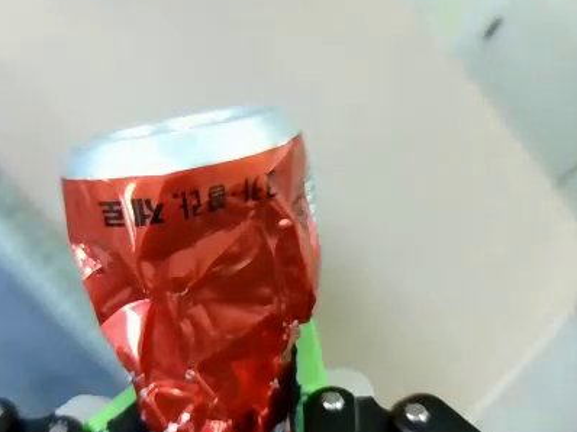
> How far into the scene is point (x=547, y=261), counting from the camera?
34.7 cm
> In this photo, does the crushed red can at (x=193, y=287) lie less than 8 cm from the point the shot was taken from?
no
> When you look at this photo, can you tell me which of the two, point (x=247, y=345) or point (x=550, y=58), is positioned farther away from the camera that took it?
point (x=550, y=58)
